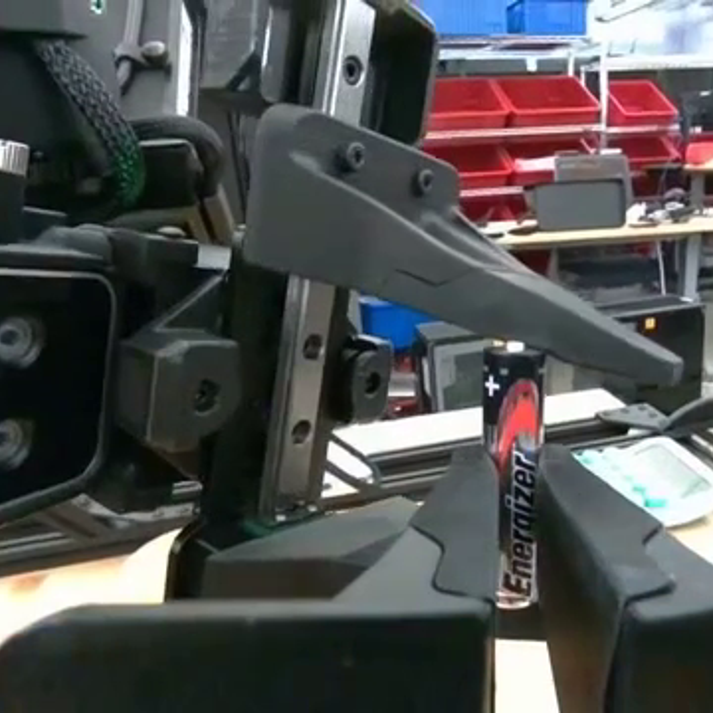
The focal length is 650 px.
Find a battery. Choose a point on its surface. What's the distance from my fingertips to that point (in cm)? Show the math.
Where the fingertips would meet: pixel (515, 470), depth ≈ 10.9 cm
Battery: pixel (511, 363), depth ≈ 10.6 cm
Ahead = object depth − fingertip depth = 10.6 − 10.9 = -0.3 cm
Right of the fingertips ≈ -0.1 cm
Down from the fingertips ≈ -1.8 cm
Total distance = √(ahead² + right² + down²) = √((-0.3)² + (-0.1)² + (-1.8)²) = 1.8 cm
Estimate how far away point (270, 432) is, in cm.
14.6
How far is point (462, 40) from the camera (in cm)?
339.7
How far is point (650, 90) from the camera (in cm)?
395.5
